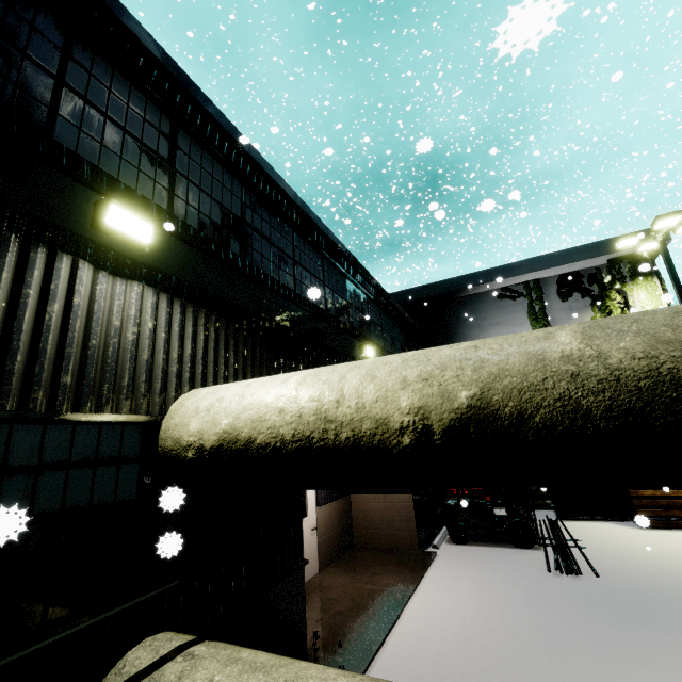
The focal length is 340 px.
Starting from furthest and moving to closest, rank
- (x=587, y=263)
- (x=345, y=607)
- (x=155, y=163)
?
(x=587, y=263), (x=345, y=607), (x=155, y=163)

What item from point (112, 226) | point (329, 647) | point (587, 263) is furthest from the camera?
point (587, 263)

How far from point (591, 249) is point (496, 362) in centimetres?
1673

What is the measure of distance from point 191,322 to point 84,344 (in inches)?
45.2

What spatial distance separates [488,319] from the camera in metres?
17.1

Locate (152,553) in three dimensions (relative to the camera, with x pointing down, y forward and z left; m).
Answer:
(1.95, 3.13, 1.73)

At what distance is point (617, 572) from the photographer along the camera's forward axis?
7.53m

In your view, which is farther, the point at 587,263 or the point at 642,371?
the point at 587,263

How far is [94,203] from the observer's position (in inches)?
122

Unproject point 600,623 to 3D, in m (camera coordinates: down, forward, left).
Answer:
(4.70, 5.66, -4.31)

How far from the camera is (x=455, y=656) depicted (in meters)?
5.09

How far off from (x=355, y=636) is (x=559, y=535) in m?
7.49

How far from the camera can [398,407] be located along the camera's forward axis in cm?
231

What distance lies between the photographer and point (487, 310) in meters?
17.2

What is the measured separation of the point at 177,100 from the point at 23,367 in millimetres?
3719

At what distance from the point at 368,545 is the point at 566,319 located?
1305cm

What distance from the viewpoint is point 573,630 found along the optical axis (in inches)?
218

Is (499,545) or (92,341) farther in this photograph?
(499,545)

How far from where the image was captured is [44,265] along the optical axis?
2.64 meters

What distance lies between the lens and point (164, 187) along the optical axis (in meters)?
4.04

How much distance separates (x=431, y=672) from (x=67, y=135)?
7.72m

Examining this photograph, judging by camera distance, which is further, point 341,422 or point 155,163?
point 155,163

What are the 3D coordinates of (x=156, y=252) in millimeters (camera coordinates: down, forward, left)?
(-937, 3590, 1946)
